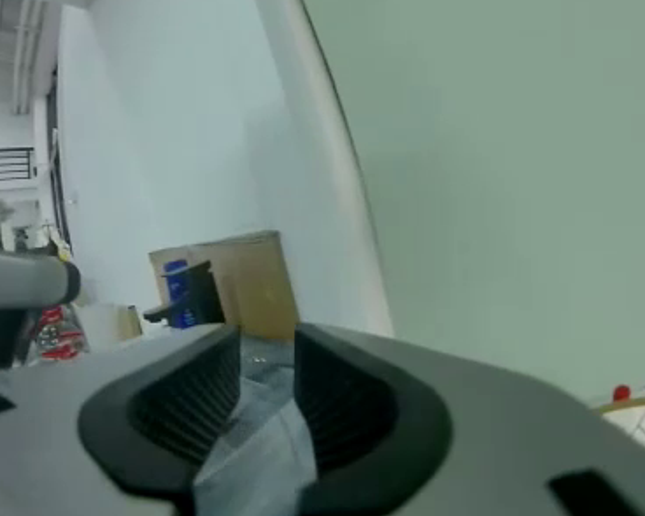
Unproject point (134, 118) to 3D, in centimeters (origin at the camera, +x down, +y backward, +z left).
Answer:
(-47.1, -68.7, 65.6)

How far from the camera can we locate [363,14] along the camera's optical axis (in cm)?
42.2

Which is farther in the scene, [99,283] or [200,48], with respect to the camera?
[99,283]

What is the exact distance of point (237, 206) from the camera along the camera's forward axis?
53.1 cm

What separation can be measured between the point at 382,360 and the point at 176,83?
78.2cm

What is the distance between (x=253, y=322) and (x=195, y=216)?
12.02 inches

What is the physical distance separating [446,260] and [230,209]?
0.453m

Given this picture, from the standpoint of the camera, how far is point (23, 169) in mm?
3056

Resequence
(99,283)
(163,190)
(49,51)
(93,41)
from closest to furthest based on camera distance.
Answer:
(163,190) < (93,41) < (99,283) < (49,51)

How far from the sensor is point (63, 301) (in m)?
0.101

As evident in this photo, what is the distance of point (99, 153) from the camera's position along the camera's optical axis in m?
0.939

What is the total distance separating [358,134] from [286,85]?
187 millimetres

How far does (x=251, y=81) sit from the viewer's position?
0.404 metres

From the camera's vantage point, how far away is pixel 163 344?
7.6 cm

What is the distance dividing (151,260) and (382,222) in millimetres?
746

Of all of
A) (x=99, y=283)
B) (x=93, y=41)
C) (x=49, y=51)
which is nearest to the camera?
(x=93, y=41)

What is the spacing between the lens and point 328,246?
0.438 m

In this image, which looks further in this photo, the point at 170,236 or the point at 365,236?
the point at 170,236

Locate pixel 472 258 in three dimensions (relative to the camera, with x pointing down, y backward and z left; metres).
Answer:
(0.010, -0.491, -0.282)

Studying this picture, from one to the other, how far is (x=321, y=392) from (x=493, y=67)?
562mm

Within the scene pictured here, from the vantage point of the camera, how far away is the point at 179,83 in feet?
1.732

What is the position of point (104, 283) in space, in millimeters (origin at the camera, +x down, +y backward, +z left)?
(216, -1260, 1258)

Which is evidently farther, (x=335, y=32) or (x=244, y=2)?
(x=335, y=32)
